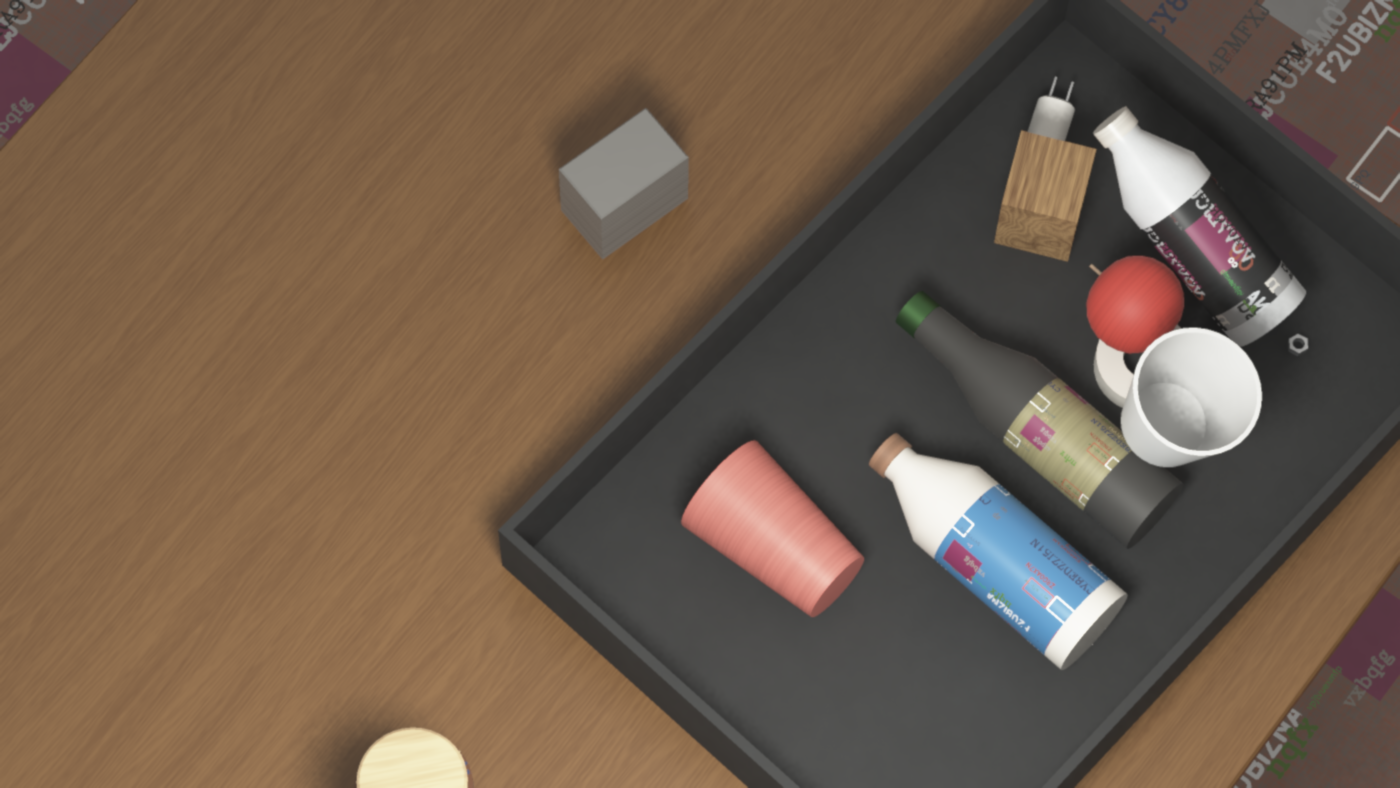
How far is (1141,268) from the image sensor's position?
2.83m

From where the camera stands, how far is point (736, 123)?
116.69 inches

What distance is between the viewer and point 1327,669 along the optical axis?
11.971ft

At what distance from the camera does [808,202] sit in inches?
115.80

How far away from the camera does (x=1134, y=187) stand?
2.84 meters

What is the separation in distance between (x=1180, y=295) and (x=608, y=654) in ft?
1.56

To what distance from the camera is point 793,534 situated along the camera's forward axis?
277.0cm

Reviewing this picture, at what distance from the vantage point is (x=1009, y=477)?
2862mm

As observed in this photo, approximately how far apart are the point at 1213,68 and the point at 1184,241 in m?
1.06

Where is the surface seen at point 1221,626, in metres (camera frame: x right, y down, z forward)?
(0.363, 0.162, 2.811)

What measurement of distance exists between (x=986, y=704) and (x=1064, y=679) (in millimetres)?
58

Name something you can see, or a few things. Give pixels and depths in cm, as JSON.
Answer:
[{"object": "block", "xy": [1044, 195], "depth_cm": 286.5}]

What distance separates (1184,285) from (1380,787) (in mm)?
855

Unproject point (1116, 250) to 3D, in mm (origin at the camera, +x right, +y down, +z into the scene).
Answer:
(302, -104, 2926)

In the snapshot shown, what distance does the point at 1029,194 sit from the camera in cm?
286.6
